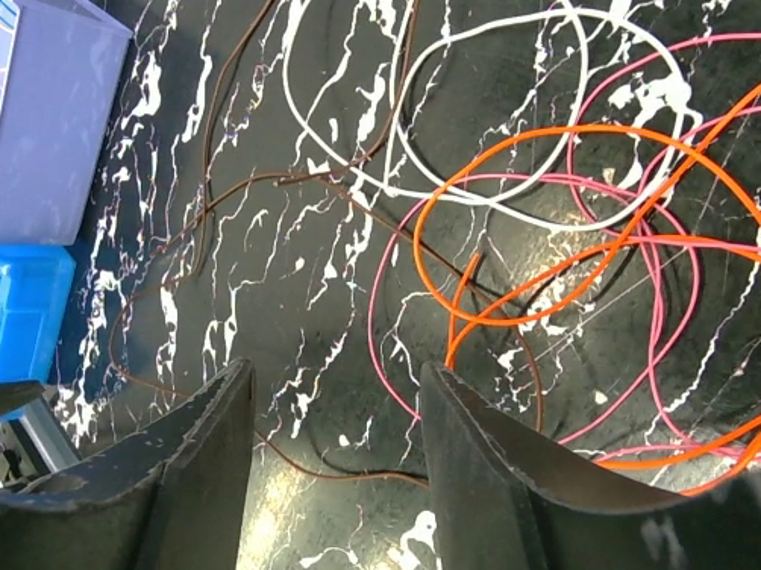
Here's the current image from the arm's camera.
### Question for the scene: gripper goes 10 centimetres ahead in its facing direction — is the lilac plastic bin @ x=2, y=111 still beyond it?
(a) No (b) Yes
(b)

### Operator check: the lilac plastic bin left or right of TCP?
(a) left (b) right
(a)

